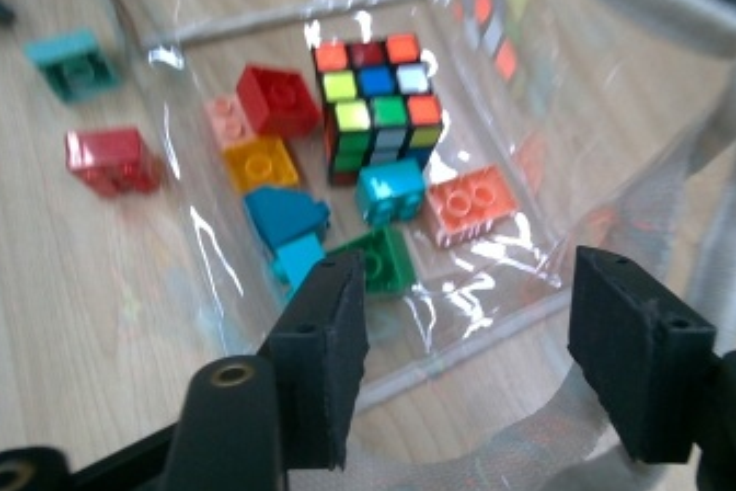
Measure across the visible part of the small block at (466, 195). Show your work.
Real size ≈ 3.5 cm
Edge pixels: (459, 175), (479, 233)
Size in pixels = √((479 − 459)² + (233 − 175)²) = 61 px
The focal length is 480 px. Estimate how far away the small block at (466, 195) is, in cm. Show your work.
Distance = focal length × real size / size in pixels = 480 × 3.5 / 61 = 27.5 cm
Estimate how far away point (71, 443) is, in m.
0.211
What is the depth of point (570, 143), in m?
0.321
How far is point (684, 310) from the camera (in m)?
0.073
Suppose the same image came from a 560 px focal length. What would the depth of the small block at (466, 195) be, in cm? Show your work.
Distance = focal length × real size / size in pixels = 560 × 3.5 / 61 = 32.1 cm
